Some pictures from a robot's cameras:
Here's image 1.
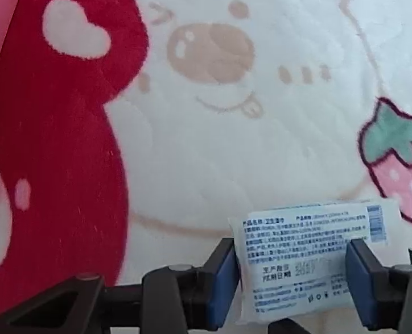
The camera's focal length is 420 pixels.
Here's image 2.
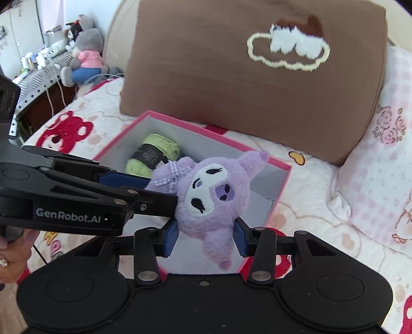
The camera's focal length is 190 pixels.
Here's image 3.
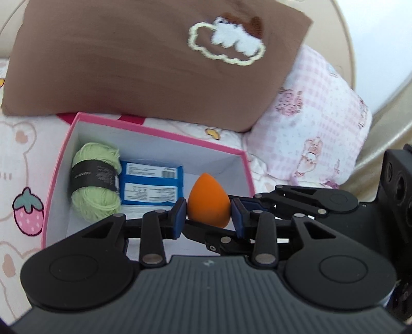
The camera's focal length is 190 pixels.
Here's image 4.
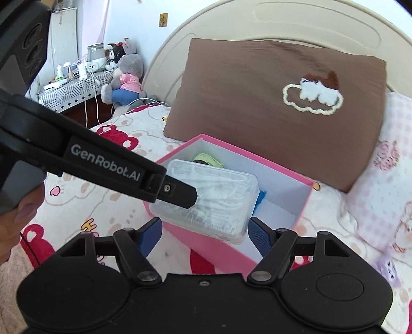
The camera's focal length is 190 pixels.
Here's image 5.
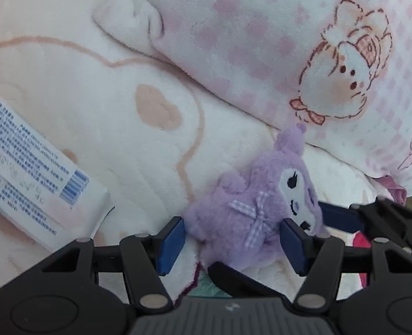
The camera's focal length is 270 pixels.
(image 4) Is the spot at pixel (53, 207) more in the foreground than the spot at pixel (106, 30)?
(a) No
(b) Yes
b

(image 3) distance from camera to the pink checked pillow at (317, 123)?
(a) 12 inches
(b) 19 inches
b

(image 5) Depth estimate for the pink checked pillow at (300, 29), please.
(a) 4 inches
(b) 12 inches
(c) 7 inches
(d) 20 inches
c

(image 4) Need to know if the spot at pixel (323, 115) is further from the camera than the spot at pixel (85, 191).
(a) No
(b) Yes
a

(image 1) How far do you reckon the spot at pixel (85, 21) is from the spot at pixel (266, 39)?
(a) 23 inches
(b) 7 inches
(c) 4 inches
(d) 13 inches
c

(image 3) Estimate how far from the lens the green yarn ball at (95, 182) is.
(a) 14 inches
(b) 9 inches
b

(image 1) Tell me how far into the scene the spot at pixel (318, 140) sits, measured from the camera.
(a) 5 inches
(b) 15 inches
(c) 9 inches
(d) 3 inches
c

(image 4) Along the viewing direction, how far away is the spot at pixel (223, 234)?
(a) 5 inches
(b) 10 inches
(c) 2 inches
a

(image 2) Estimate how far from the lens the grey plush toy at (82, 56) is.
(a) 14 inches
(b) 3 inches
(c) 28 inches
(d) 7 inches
c

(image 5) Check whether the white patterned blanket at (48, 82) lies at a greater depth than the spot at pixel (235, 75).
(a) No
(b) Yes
a

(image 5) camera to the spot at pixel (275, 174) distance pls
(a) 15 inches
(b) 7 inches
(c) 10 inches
b

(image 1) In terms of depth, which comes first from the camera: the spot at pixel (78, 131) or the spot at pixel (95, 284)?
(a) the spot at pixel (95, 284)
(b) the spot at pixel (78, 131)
a

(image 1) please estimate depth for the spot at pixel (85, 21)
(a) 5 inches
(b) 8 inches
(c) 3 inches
b

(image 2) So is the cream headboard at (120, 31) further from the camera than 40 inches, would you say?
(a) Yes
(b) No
b

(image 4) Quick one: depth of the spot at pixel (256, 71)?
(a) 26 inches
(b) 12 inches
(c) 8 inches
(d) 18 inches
d

